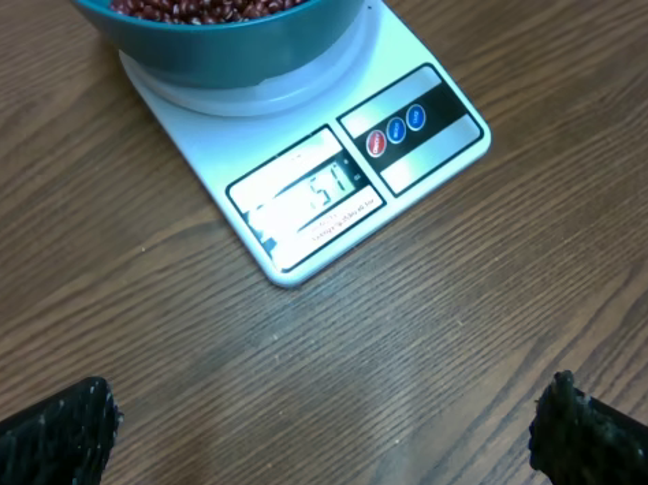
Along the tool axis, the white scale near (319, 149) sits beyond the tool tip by 17.0 centimeters.
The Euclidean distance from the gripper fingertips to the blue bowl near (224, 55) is 15.0 centimeters.
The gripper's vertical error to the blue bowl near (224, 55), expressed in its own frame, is 6.3 centimeters up.
